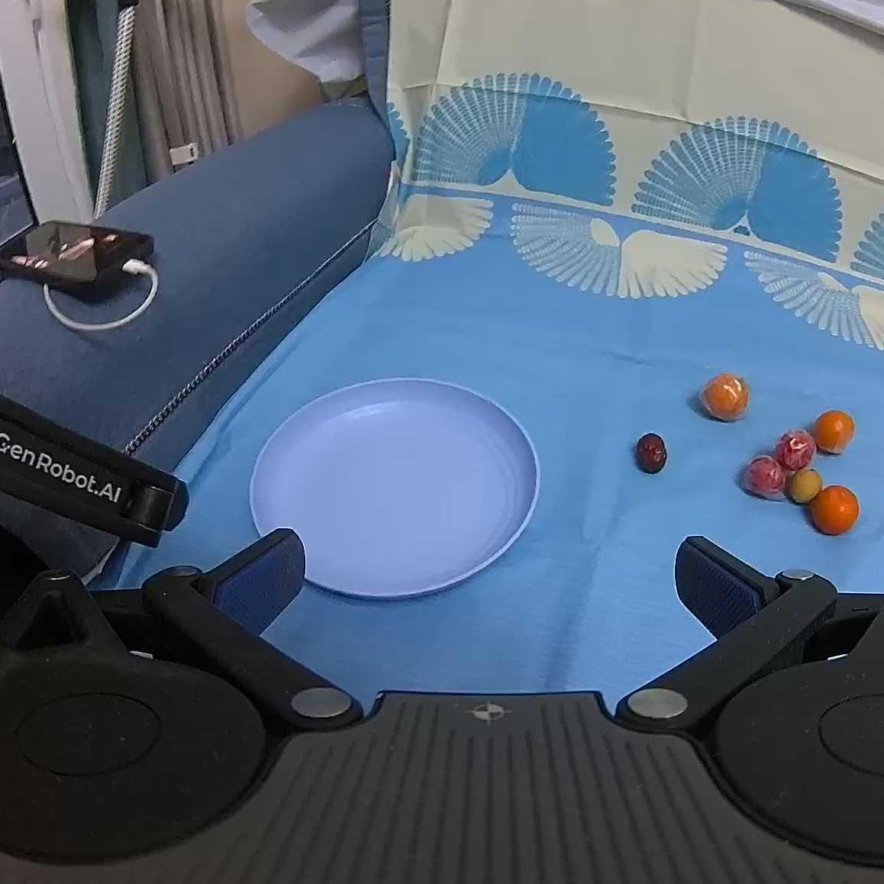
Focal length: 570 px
Query: If this photo were mirrored left to right, would the dark date end up on the left half?
Result: yes
Query: From which side should air be blown at the empty lavender plate at (290, 495) to move it away from the photo's middle, left or right?
Result: right
Query: If the image were cropped to keep only x < width / 2, would the dark date be cut out?
Result: yes
